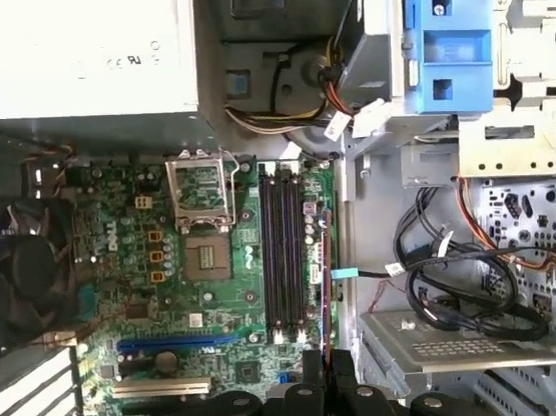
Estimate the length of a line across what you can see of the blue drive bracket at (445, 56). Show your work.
Real span ~ 4.4 cm
Edges: (407, 56), (492, 56)
Span in the image = 492 - 407 = 85 px
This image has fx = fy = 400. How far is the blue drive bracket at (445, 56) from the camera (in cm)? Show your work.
Depth = focal length * real span / span in the image = 400 * 4.4 / 85 = 20.7 cm
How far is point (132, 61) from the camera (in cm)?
20.9
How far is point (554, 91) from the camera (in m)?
0.220
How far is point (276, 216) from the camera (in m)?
0.356
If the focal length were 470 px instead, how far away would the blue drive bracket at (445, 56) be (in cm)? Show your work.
Depth = focal length * real span / span in the image = 470 * 4.4 / 85 = 24.3 cm
